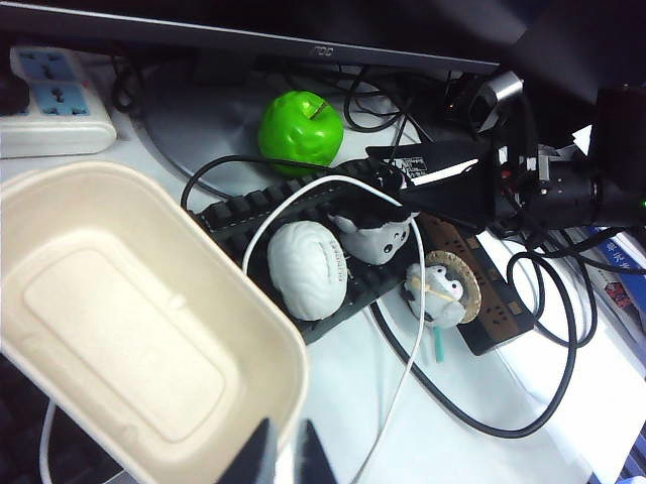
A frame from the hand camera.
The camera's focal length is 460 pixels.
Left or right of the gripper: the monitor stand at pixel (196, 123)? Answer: Relative to the end effector, the monitor stand at pixel (196, 123) falls on the left.
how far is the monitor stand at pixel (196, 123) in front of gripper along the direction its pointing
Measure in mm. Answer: The axial distance from the jaws to the monitor stand at pixel (196, 123) is 379 mm.
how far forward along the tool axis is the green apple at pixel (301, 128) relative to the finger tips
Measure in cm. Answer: In the gripper's forward direction, the gap from the tips to the green apple at pixel (301, 128) measures 35.1 cm.
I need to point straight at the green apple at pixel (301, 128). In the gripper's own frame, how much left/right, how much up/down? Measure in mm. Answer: To line the gripper up with the green apple at pixel (301, 128) in its own frame, it should move 22 mm left and 31 mm down.
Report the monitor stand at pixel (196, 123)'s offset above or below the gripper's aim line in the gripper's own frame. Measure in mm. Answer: In the end effector's frame, the vertical correction needed to align with the monitor stand at pixel (196, 123) is 34 mm down.
